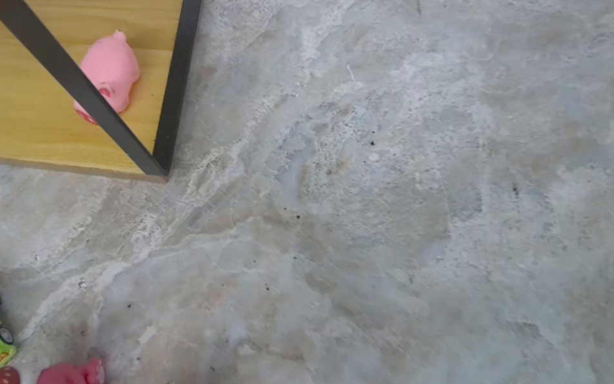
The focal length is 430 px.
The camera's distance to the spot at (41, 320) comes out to two hundred twenty-four millimetres.
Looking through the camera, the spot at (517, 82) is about two hundred sixty-eight millimetres away.
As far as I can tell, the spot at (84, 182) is two hundred forty-seven millimetres from the camera.
